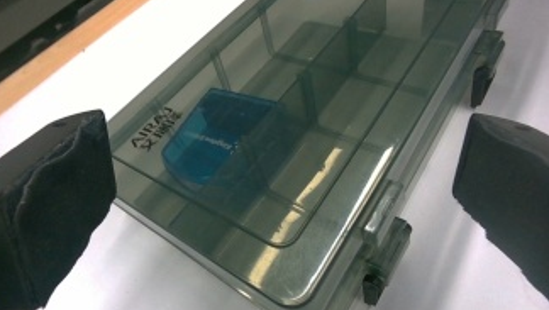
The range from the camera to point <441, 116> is 6.4 in.
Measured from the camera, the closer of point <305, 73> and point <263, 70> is point <305, 73>.
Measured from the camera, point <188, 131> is 7.7 in away.
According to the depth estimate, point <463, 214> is 6.4 in from the camera.
